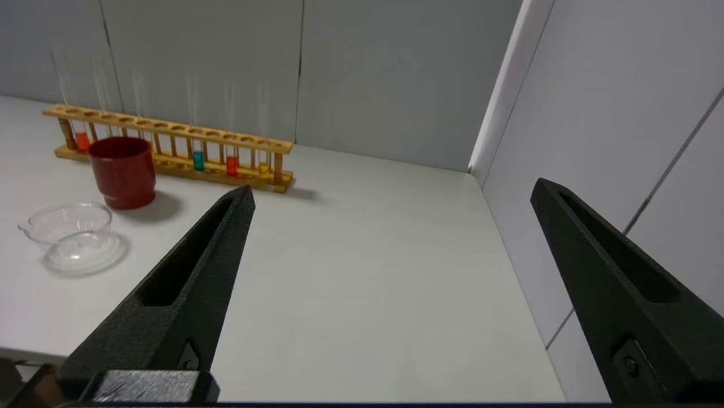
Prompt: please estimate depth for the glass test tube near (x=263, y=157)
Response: 772 millimeters

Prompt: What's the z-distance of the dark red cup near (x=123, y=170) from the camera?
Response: 516 millimeters

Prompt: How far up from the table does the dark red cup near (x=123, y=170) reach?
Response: 89 millimeters

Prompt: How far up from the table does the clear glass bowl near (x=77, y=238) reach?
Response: 29 millimeters

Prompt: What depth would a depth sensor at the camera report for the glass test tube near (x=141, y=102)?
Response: 818 millimeters

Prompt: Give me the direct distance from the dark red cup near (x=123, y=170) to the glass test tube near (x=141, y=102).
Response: 388 millimeters

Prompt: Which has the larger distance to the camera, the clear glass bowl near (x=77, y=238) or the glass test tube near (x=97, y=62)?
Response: The glass test tube

